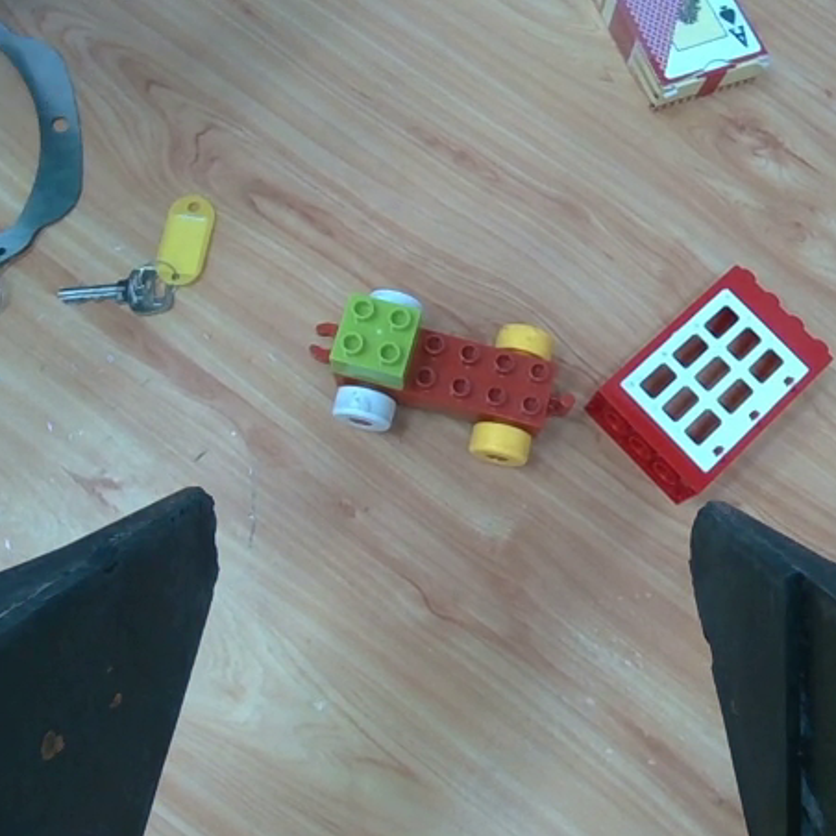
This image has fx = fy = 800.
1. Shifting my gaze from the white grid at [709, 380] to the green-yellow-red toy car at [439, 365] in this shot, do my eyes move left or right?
Left
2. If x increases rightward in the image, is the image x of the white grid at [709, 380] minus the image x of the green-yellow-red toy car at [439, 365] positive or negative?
Positive
